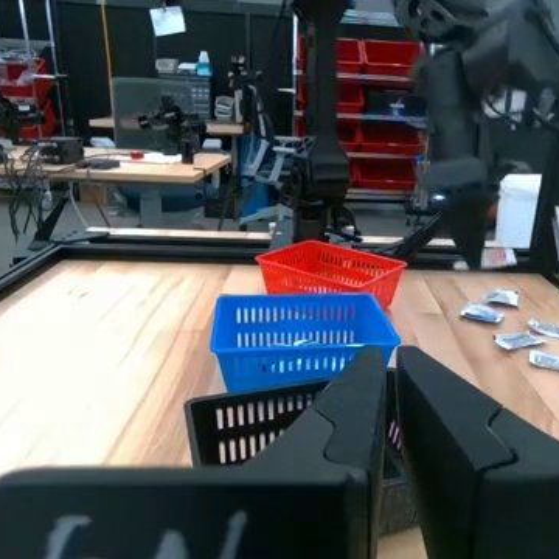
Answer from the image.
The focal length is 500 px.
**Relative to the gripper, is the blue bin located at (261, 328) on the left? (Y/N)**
Y

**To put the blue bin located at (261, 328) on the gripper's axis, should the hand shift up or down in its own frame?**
down

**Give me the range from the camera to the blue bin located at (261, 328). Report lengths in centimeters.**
48.6

